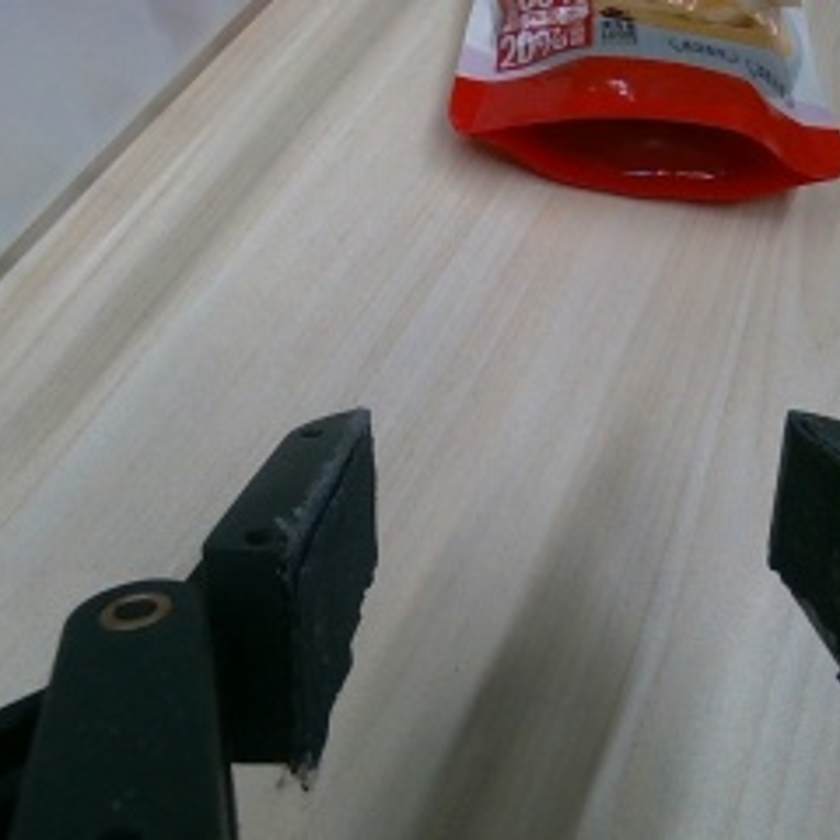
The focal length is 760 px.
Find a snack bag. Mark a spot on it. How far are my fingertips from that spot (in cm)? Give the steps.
Where the fingertips would meet: pixel (580, 463), depth ≈ 11.2 cm
Snack bag: pixel (649, 96), depth ≈ 15.9 cm
Ahead = object depth - fingertip depth = 15.9 - 11.2 = 4.7 cm
Right of the fingertips ≈ 1.9 cm
Down from the fingertips ≈ -7.4 cm
Straight-line distance = √(ahead² + right² + down²) = √(4.7² + 1.9² + (-7.4)²) = 9.0 cm
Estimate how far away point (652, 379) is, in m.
0.155
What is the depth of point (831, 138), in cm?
17.5
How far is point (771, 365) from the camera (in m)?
0.160
